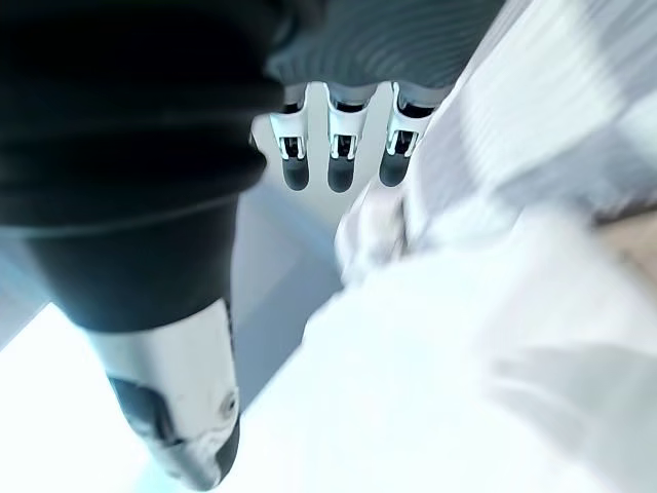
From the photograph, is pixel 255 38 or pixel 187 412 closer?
pixel 255 38

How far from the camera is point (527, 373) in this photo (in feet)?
0.64

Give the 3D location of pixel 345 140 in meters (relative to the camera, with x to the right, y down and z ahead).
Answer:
(0.014, -0.065, 0.170)

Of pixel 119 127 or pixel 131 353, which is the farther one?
pixel 131 353

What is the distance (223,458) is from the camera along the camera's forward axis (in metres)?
0.10

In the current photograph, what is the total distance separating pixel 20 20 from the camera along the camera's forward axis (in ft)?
0.12

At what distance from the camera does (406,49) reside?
0.07 m

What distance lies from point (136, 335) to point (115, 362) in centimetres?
1.1

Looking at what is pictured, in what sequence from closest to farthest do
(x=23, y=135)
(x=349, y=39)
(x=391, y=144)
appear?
(x=23, y=135)
(x=349, y=39)
(x=391, y=144)

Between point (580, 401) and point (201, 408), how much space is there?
20.2 cm

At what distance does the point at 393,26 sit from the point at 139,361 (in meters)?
0.09

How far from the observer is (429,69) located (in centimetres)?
7.8

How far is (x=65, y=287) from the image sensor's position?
5.7 cm

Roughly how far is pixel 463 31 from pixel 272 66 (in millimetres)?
43

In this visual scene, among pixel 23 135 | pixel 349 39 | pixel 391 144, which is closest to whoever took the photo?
pixel 23 135

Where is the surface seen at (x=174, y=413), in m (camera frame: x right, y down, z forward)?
(-0.037, 0.040, 0.079)

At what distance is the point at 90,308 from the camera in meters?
0.06

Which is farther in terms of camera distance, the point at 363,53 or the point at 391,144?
the point at 391,144

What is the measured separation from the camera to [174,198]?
5.2 cm

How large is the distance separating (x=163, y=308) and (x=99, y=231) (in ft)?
0.07

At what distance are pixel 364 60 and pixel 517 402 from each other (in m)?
0.21

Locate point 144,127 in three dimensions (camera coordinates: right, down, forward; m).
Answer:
(-0.027, -0.020, 0.047)

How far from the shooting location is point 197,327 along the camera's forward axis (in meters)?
0.07
